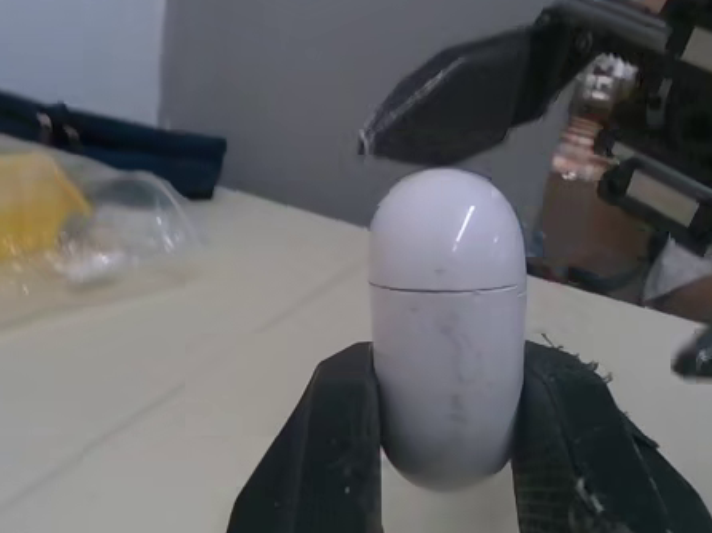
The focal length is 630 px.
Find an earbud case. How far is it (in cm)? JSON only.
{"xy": [446, 324], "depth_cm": 7.6}
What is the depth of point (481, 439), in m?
0.08
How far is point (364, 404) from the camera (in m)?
0.07
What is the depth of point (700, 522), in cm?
6.0
